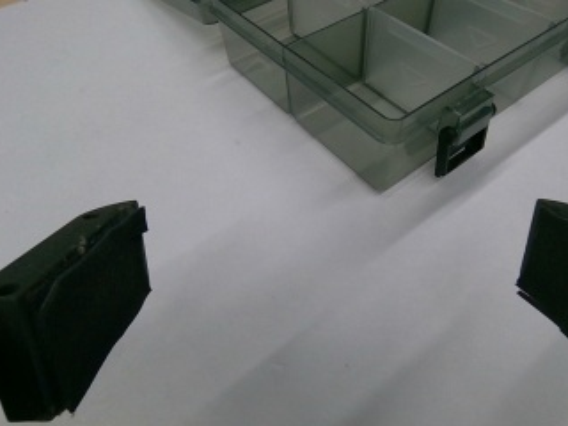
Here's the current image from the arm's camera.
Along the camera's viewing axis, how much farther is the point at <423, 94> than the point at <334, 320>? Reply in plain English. The gap is 4.0 centimeters.
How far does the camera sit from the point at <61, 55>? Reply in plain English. Around 24.8 centimeters.
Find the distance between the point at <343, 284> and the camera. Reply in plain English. 14.2 centimeters from the camera.
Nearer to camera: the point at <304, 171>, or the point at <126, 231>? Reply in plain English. The point at <126, 231> is nearer the lens.
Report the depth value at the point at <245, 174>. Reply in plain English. Approximately 17.7 centimeters.
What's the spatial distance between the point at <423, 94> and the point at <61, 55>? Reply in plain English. Around 22.0 centimeters, point to point.
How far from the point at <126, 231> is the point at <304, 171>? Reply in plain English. Around 10.5 centimeters, point to point.
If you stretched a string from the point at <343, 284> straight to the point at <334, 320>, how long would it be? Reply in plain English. It comes to 1.4 centimeters.
